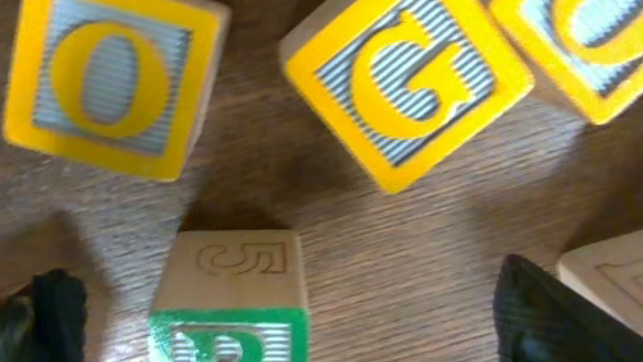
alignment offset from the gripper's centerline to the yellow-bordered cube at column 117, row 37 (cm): 2.4 left / 4.9 up
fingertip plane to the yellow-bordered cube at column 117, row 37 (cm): 0.5
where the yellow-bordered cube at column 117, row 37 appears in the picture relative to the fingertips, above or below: above
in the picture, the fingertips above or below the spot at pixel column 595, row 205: below
